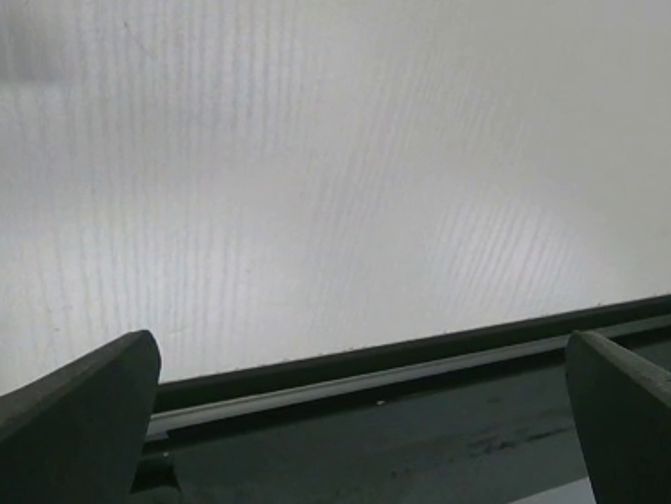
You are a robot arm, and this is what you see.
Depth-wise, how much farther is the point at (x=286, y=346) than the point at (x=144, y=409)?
14.3 centimetres

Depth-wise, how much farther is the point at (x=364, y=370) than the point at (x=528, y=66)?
6.8 centimetres

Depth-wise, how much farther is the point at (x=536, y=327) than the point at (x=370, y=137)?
11.6 centimetres

